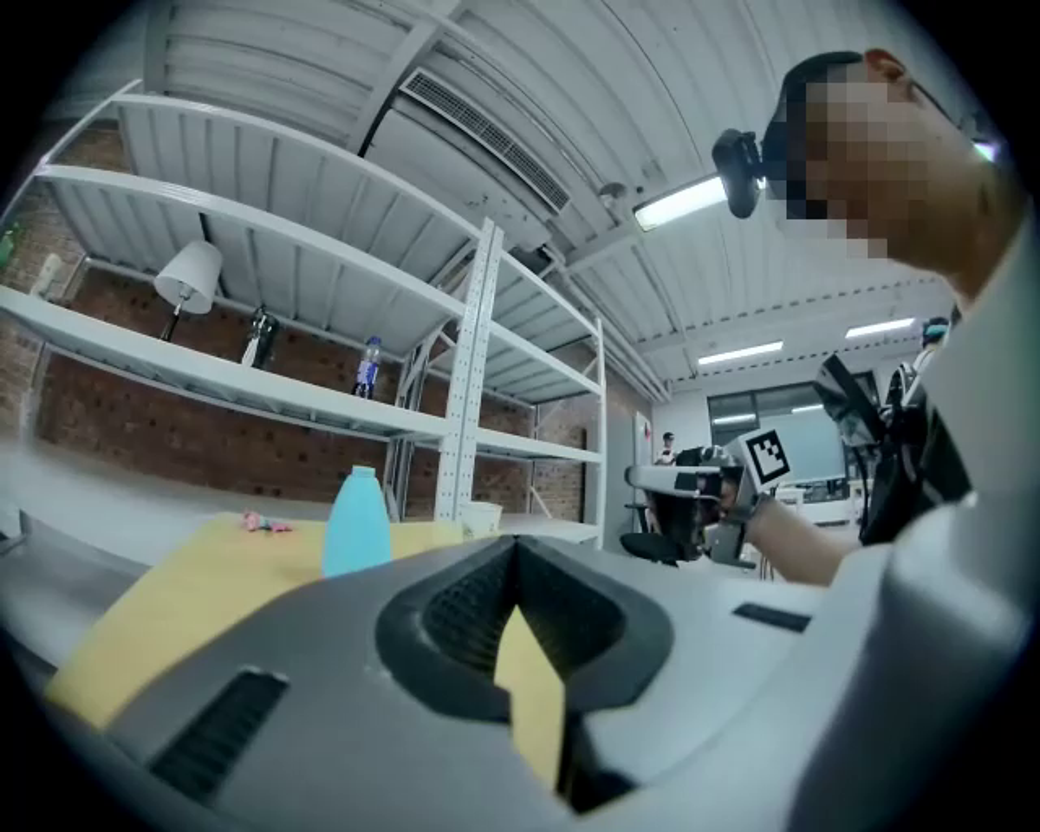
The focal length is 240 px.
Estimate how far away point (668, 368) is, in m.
4.008
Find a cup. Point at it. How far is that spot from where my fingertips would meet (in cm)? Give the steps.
Where the fingertips would meet: at (535, 528), depth ≈ 11.0 cm
Cup: at (481, 520), depth ≈ 40.2 cm
Ahead = object depth - fingertip depth = 40.2 - 11.0 = 29.2 cm
Right of the fingertips ≈ -7.2 cm
Down from the fingertips ≈ 12.8 cm
Total distance = sqrt(ahead^2 + right^2 + down^2) = sqrt(29.2^2 + (-7.2)^2 + 12.8^2) = 32.7 cm
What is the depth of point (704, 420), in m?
4.096
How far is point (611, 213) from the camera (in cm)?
159.3
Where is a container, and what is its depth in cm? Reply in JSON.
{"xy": [359, 520], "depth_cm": 22.3}
